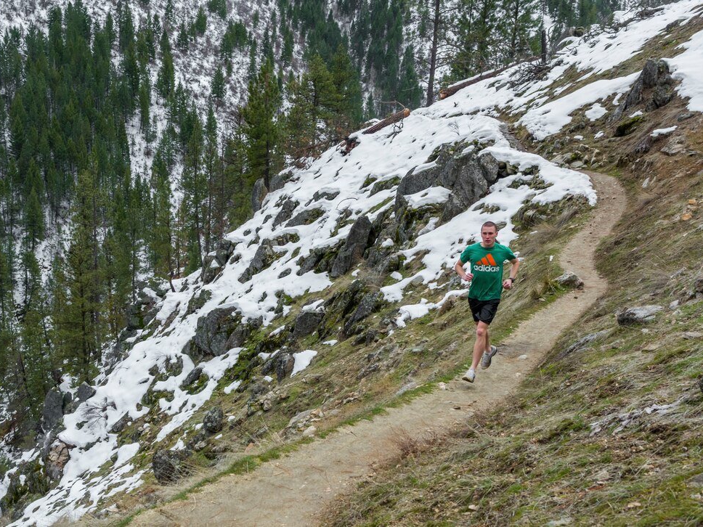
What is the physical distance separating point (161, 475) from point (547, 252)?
10241mm

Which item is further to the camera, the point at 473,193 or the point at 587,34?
the point at 587,34

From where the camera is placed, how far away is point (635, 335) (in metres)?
6.02

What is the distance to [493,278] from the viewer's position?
6976 mm

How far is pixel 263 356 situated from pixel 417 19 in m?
30.3

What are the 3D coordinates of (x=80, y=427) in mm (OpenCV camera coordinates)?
(-13312, 8056, 22247)

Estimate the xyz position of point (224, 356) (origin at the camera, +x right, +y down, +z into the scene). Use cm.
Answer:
(-523, 385, 1879)

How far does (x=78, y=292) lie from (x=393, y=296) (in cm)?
3128

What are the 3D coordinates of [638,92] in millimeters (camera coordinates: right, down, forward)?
(10683, -6367, 17342)

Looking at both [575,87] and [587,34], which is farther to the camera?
[587,34]

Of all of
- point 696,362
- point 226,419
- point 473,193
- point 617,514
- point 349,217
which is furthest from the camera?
point 349,217

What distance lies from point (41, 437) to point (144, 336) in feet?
42.1

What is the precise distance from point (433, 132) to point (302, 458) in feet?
72.5

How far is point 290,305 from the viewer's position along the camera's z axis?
61.4 feet

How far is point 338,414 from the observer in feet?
26.8

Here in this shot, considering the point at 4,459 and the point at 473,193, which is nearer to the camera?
the point at 473,193

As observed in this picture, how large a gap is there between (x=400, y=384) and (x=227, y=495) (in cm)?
394

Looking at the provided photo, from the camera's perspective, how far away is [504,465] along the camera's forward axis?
4084mm

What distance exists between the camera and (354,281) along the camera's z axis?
16.1 meters

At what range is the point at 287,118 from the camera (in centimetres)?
3901

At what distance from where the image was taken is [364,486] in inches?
201

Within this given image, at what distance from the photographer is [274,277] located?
2131cm

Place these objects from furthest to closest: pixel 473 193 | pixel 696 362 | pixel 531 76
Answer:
1. pixel 531 76
2. pixel 473 193
3. pixel 696 362
